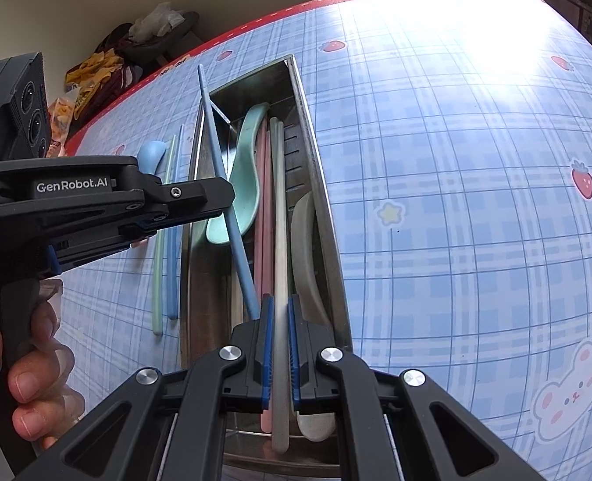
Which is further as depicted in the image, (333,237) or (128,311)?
(128,311)

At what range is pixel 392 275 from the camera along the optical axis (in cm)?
14.8

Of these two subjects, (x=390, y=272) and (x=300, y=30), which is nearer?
(x=390, y=272)

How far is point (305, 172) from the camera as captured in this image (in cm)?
19.2

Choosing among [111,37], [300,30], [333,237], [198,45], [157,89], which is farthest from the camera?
[198,45]

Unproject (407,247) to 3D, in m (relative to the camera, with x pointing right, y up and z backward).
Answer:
(0.066, -0.004, -0.150)

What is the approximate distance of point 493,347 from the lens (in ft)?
0.363

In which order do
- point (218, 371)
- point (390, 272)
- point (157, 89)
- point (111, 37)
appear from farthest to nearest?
point (111, 37) → point (157, 89) → point (390, 272) → point (218, 371)

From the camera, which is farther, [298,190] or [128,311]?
[128,311]

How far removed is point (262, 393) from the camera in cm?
6.7

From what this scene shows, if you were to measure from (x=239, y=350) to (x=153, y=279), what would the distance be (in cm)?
18.0

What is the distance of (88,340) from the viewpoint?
0.784 ft

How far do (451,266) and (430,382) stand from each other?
0.090m

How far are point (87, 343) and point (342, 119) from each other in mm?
369

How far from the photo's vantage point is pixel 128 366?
20.1 cm

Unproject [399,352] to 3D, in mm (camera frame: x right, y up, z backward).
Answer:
(57, -62, -132)

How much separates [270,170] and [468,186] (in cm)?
14.1

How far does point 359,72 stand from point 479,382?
258mm

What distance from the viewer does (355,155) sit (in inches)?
7.23

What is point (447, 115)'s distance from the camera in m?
0.164

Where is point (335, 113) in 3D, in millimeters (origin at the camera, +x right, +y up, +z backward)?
(34, 104, -204)

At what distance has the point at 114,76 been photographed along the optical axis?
619mm
